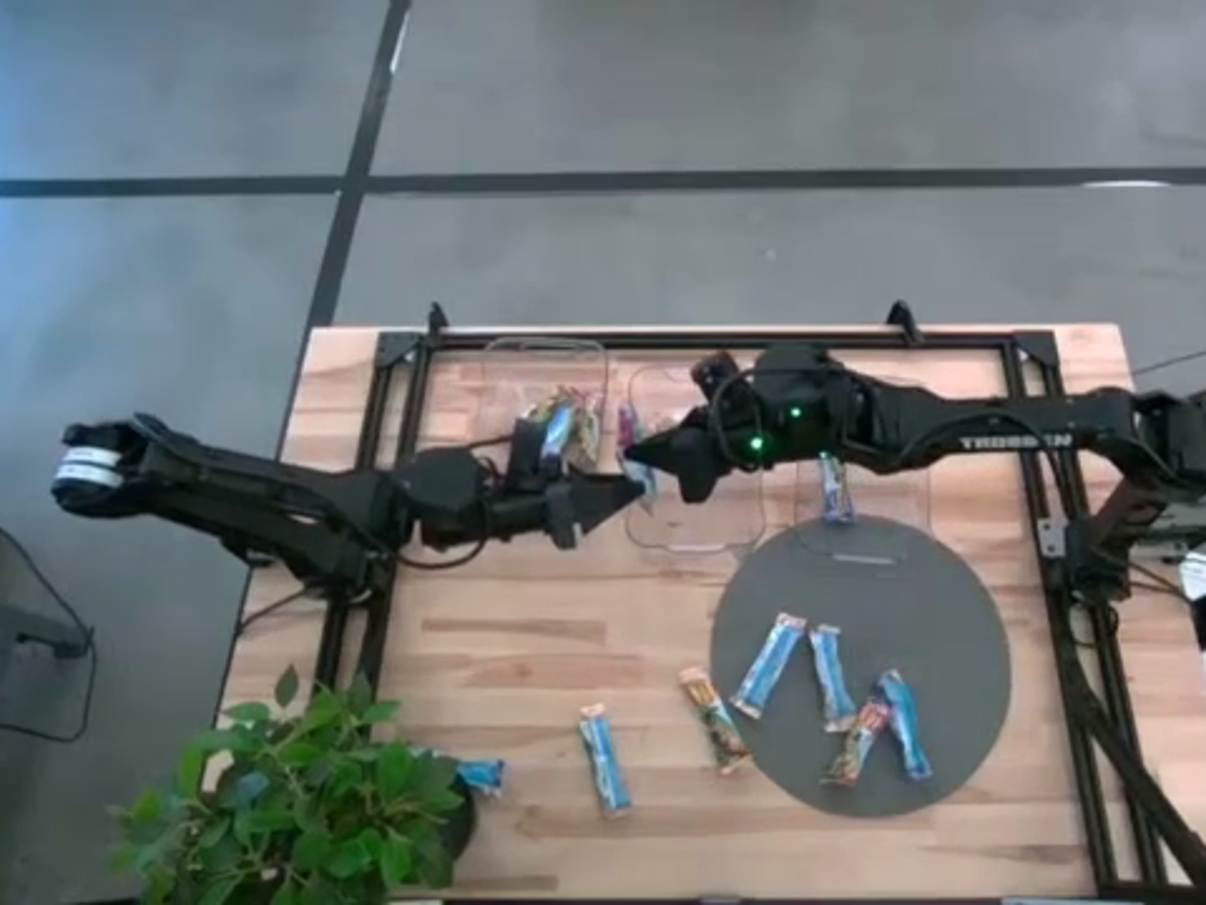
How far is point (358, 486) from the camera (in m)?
0.751
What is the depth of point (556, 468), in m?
0.883
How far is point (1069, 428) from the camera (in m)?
0.662
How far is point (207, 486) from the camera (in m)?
0.699
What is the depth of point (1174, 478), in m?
0.656
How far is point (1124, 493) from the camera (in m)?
0.787
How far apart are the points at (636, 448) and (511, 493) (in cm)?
12.8
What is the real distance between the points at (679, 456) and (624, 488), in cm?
11.8
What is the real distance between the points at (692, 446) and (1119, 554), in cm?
51.6
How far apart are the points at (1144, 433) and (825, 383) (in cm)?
30.0
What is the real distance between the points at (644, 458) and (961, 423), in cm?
29.6
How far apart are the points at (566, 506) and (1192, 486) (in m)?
0.530
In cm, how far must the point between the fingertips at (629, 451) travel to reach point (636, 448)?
1.7
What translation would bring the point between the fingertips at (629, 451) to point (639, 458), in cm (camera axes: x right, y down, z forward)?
1.1, 0.7, -1.2
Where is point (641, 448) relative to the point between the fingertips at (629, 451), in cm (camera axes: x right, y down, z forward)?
1.4, -0.2, -1.8
